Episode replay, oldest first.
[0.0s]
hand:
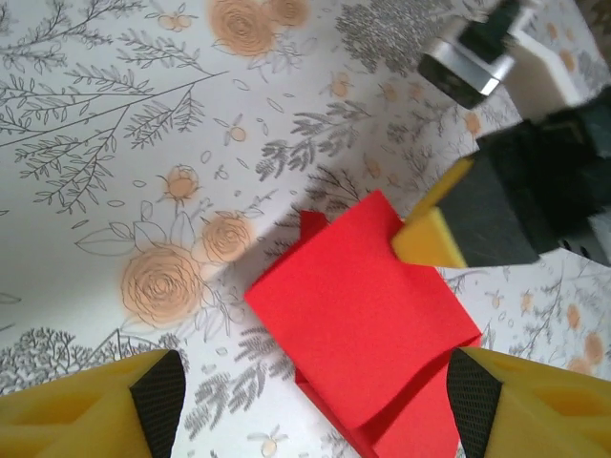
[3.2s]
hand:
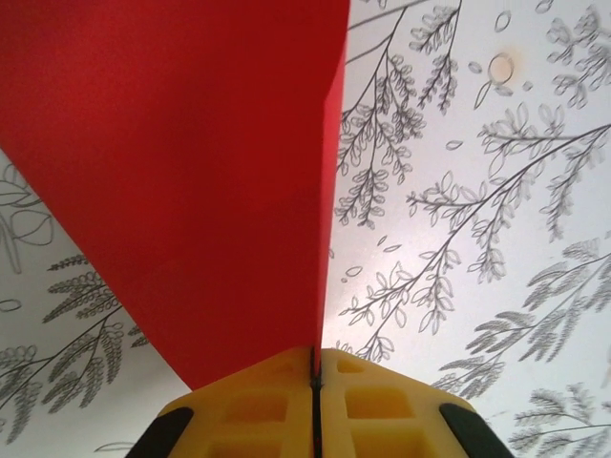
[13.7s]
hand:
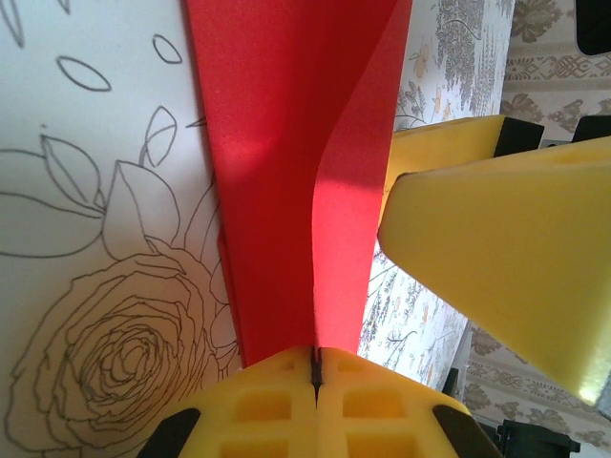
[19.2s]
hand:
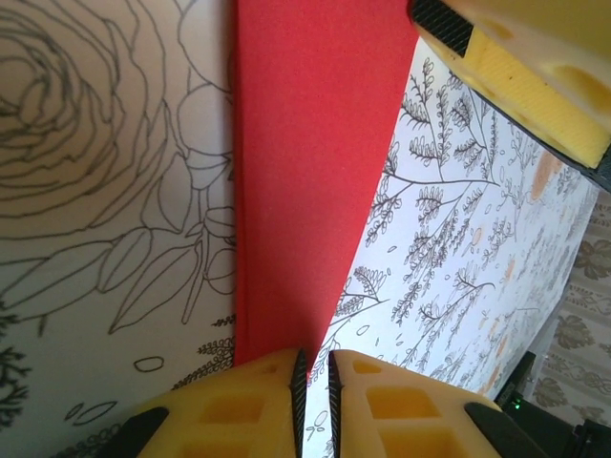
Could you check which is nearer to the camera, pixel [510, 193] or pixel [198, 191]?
Pixel [198, 191]
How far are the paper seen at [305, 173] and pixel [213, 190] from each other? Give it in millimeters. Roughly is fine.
21 millimetres
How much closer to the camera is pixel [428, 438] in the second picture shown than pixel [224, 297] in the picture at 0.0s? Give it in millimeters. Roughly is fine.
149 millimetres
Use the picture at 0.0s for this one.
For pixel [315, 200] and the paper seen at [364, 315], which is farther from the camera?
Pixel [315, 200]
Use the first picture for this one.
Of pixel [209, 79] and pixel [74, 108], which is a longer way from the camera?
Pixel [209, 79]
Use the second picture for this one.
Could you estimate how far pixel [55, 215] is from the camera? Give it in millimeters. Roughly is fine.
90 millimetres
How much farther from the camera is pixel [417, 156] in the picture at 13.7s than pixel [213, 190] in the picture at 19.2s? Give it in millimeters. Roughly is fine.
59 millimetres
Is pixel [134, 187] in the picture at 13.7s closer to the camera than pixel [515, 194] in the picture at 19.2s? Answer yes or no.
Yes
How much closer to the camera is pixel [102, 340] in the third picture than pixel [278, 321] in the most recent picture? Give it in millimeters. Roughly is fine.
22 millimetres
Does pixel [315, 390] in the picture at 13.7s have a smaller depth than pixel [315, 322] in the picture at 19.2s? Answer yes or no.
Yes
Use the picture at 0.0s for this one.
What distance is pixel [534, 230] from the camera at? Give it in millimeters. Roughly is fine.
177 millimetres
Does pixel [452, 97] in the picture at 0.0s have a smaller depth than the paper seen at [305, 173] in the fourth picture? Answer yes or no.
No
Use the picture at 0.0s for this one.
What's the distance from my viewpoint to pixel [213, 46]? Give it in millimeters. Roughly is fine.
230 millimetres
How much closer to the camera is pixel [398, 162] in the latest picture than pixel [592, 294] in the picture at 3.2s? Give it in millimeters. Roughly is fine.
41 millimetres
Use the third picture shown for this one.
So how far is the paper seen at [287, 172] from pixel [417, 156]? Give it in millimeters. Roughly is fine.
53 millimetres
